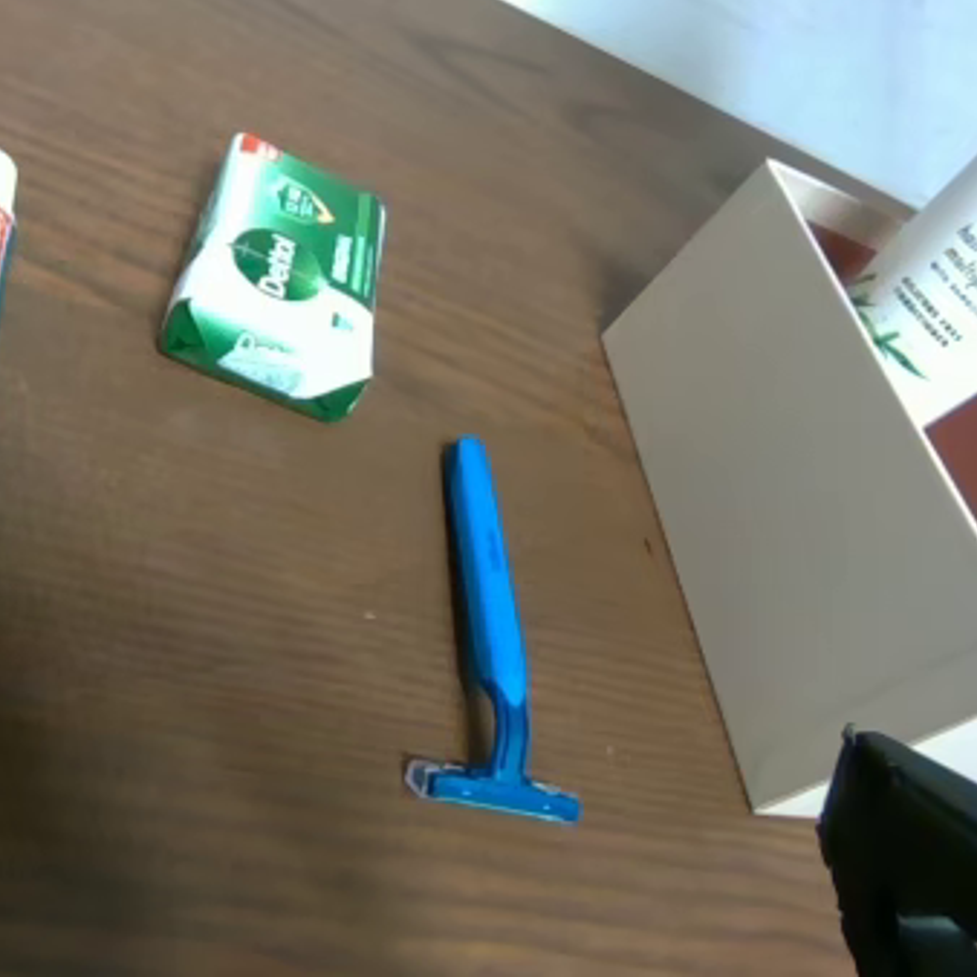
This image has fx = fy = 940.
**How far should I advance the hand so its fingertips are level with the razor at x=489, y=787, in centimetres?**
Roughly 9.1 cm.

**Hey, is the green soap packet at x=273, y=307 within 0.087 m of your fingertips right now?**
No.

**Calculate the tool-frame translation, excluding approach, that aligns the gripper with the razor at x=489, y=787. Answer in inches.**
Right: 1.2 in, then down: 3.6 in.

